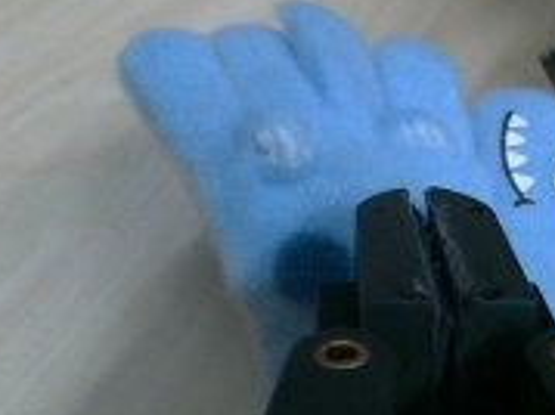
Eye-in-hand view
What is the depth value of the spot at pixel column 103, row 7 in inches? About 8.1 in
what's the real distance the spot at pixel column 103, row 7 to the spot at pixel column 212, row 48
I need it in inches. About 3.0 in
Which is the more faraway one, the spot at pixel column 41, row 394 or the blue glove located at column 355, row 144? The spot at pixel column 41, row 394
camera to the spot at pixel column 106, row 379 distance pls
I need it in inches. About 6.2 in
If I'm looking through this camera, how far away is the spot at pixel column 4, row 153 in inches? About 7.1 in
